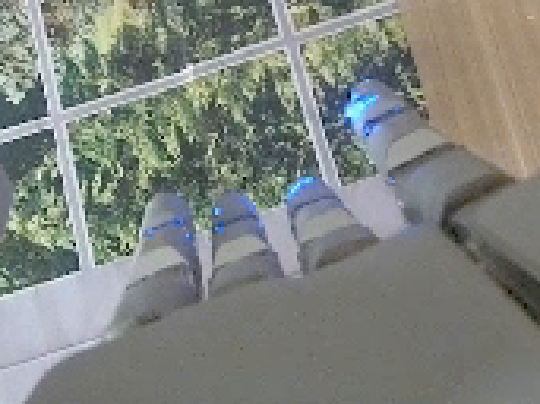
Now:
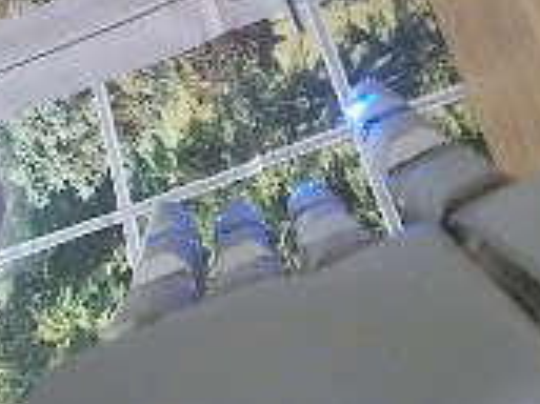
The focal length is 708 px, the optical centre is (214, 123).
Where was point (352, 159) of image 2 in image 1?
[282, 72]
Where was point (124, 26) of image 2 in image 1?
out of view
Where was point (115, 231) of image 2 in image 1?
[45, 137]
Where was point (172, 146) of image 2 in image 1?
[103, 52]
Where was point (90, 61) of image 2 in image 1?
out of view
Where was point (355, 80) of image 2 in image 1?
out of view
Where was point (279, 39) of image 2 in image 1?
out of view
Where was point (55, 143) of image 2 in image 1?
out of view
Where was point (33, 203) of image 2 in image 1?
out of view
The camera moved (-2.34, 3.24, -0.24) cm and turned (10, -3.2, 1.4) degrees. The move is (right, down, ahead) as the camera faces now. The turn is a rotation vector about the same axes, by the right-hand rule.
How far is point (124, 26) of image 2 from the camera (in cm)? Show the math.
Match in image 1: out of view, so can't triangulate
Depth ≈ 63.9 cm
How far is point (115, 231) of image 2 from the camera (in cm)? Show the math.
Match in image 1: (45, 137)
Lens distortion: small, but non-square pixels can throw off triangulation
Depth ≈ 56.7 cm
